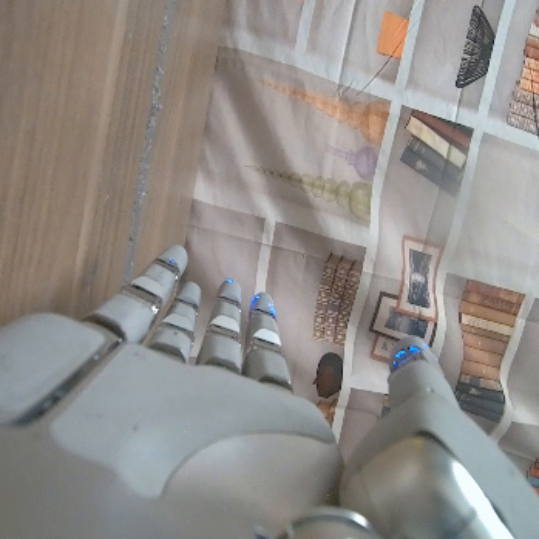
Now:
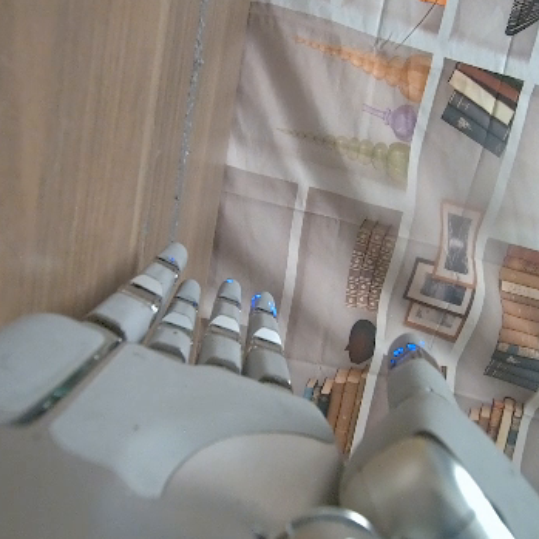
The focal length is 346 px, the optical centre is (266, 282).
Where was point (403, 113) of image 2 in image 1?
[365, 154]
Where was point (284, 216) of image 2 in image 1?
[252, 250]
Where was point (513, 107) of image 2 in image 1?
[465, 152]
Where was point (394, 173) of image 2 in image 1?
[357, 210]
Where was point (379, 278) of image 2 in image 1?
[345, 312]
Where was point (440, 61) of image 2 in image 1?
[398, 107]
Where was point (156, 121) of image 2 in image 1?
[105, 167]
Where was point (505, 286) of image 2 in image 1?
[465, 319]
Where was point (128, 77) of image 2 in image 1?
[69, 129]
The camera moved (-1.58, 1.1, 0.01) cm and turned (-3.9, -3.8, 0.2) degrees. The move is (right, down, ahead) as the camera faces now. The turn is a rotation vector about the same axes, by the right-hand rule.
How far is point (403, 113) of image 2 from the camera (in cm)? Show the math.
Same point in image 1: (365, 154)
Lens distortion: small, but non-square pixels can throw off triangulation
Depth ≈ 50.4 cm
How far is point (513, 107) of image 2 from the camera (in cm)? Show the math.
Same point in image 1: (465, 152)
Lens distortion: small, but non-square pixels can throw off triangulation
Depth ≈ 50.4 cm
